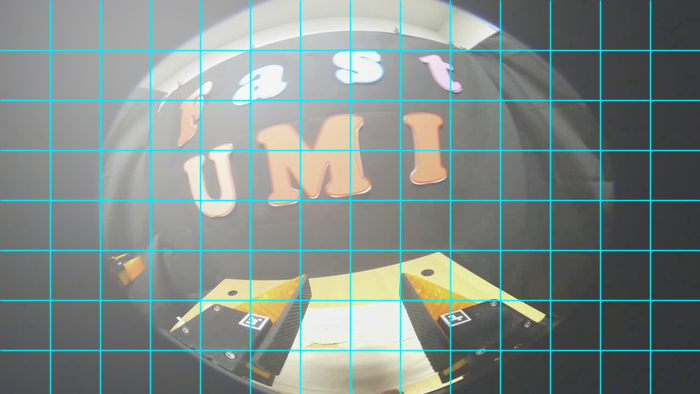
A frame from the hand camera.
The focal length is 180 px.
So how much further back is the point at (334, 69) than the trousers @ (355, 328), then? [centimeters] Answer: about 11.2 cm
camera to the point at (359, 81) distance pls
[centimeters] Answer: about 49.6 cm
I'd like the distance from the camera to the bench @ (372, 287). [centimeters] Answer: about 57.3 cm
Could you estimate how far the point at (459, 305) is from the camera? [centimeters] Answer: about 7.4 cm
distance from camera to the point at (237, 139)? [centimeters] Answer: about 49.5 cm
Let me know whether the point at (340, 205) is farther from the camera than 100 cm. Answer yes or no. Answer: no
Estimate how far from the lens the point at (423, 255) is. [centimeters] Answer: about 74.3 cm
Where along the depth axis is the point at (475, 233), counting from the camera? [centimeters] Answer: about 72.3 cm
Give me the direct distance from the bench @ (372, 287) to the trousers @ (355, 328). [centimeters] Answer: about 22.8 cm
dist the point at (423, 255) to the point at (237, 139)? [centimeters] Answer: about 95.4 cm
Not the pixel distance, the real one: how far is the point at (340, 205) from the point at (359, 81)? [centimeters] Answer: about 52.5 cm
